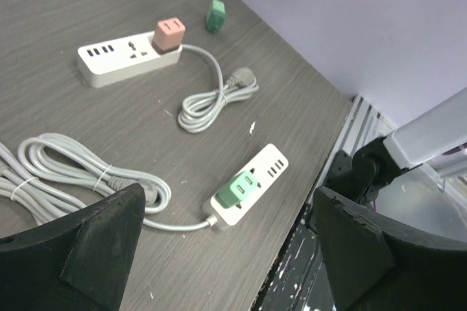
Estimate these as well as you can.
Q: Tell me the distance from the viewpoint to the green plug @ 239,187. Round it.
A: Its depth is about 35 centimeters.
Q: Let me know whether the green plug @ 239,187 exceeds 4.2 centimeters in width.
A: no
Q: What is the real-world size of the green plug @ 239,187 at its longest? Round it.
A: Estimated 6 centimeters.
